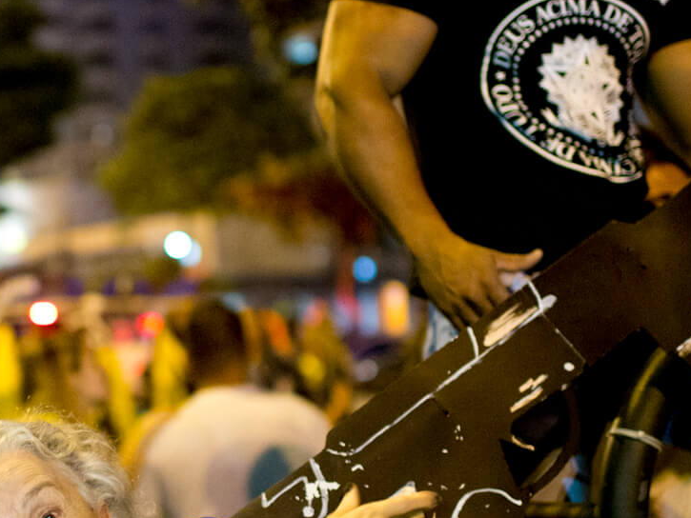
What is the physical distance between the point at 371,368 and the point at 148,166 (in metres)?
37.5

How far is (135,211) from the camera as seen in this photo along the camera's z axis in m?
51.4

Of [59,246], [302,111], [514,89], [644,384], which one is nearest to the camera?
[644,384]

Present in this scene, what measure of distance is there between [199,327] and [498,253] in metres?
3.56

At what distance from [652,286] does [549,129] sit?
57 centimetres

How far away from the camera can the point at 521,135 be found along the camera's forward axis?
236 cm

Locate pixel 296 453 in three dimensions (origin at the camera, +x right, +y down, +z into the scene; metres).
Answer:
(-0.20, 0.80, 5.33)

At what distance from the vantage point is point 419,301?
110 inches

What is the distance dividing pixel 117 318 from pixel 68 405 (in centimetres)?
2162

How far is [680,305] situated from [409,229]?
0.49 metres

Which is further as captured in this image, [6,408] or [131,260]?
[131,260]

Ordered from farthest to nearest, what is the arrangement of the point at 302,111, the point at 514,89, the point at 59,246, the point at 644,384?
the point at 59,246, the point at 302,111, the point at 514,89, the point at 644,384

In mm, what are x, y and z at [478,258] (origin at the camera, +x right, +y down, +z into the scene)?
(208, 0, 2100)

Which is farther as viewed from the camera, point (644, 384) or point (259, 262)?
point (259, 262)

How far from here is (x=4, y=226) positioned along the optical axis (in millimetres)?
77844

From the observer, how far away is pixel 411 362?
239 centimetres

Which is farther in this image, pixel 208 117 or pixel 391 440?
pixel 208 117

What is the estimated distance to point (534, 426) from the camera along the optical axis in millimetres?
2055

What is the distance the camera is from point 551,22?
2.40 metres

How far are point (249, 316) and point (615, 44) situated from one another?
5.57 meters

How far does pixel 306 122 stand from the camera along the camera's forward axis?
1854 inches

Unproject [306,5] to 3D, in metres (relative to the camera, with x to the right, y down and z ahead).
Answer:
(-0.36, -2.24, 11.50)

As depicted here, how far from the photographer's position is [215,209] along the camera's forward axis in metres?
48.9
